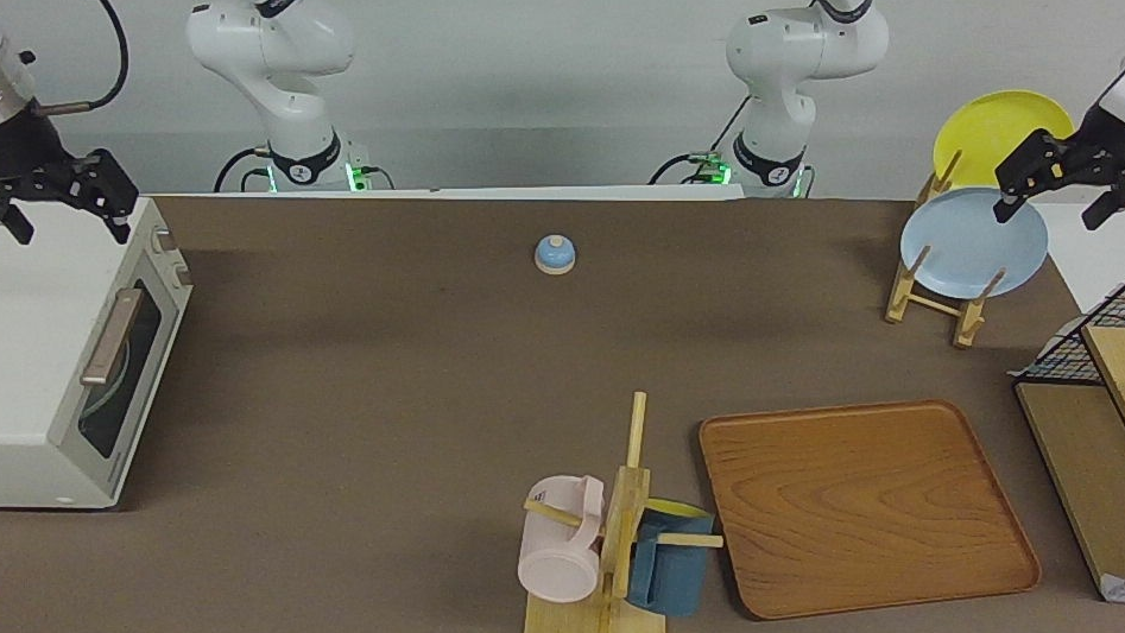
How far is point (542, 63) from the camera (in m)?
1.732
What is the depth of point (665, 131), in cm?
191.0
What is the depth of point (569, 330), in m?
1.092
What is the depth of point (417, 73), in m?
1.742
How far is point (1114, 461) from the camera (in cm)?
96.3
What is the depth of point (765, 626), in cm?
84.3
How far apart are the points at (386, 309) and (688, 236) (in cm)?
50.4
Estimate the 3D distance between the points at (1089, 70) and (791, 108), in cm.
117.6
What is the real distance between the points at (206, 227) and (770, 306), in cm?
91.3
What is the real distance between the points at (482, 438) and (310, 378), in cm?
26.5
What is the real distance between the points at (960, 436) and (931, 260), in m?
0.268
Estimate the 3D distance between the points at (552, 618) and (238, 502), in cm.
41.9
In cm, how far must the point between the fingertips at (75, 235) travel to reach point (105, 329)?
16.1
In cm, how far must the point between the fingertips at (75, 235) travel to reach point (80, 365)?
16.7
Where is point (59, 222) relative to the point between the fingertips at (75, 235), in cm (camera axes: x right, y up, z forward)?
-14.7, 4.6, 20.3
